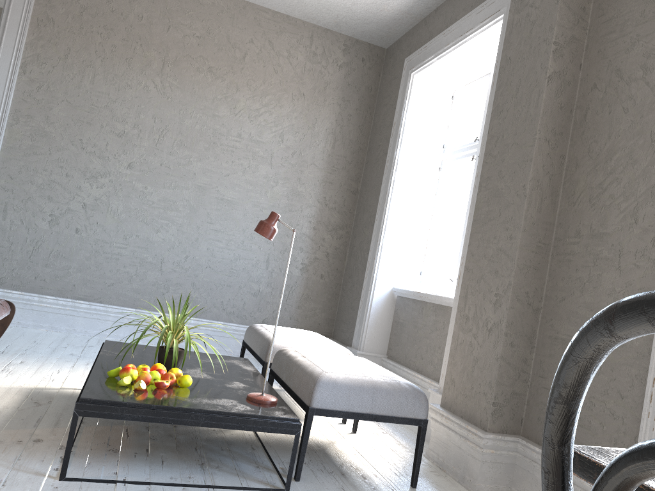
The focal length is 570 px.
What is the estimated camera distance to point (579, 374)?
0.39 metres

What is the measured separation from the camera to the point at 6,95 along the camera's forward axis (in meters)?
4.66

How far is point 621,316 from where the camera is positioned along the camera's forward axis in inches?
13.2

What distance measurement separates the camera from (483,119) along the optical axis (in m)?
4.45

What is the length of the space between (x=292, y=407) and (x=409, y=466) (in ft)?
3.43

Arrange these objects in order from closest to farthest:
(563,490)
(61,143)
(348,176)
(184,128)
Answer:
(563,490) < (61,143) < (184,128) < (348,176)

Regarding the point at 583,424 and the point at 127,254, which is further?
the point at 127,254

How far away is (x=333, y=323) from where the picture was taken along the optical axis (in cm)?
566

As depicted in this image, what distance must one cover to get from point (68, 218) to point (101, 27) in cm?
168

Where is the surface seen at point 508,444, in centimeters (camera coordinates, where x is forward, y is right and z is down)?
(271, 75, 95)

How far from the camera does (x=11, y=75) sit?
468 centimetres

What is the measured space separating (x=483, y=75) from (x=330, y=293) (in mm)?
2481

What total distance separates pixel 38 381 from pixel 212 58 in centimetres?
327

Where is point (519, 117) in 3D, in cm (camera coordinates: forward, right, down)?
(299, 88, -68)

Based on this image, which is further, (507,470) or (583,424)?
(507,470)

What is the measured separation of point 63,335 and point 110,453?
2.75 m

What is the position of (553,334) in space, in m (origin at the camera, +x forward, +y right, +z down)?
(2.71, 0.97, 0.42)

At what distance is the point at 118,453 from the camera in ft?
7.73

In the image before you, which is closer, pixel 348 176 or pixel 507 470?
pixel 507 470

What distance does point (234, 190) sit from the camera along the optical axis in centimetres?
532

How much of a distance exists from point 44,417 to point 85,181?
109 inches

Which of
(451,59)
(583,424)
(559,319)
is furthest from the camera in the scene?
(451,59)

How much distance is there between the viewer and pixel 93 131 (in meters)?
4.91
